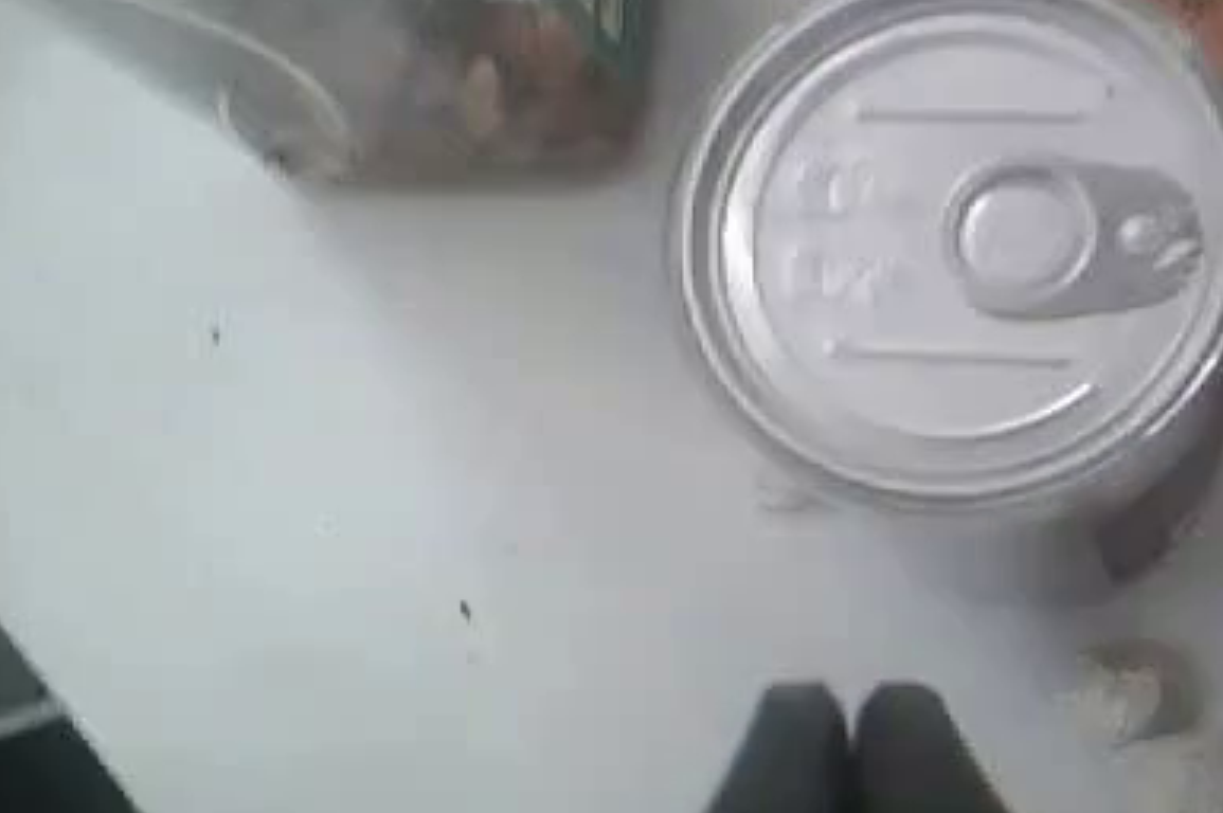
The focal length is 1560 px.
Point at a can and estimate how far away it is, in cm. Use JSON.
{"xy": [967, 208], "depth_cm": 19.6}
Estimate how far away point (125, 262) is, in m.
0.358
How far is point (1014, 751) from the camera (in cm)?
29.6
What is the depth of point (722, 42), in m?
0.345
